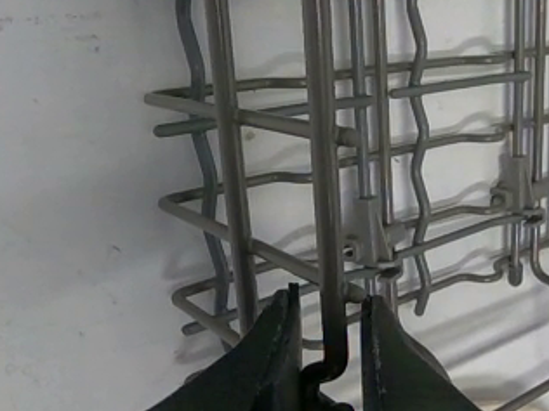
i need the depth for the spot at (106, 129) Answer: Close to 7.6 in.
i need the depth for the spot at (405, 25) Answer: Close to 9.3 in.
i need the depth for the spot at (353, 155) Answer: Close to 9.4 in.
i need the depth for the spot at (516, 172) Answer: Close to 11.0 in.
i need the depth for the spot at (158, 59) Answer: Close to 7.7 in.
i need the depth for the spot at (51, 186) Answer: Close to 7.5 in.
